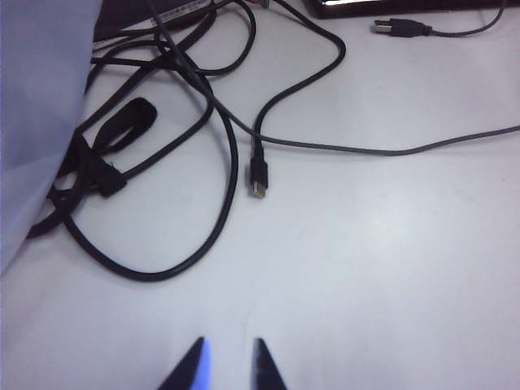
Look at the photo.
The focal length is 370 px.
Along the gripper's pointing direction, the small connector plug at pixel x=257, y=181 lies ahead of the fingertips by 10.7 centimetres.
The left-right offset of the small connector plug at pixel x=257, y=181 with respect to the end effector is 0.4 centimetres to the right.
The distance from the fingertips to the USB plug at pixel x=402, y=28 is 28.2 centimetres.
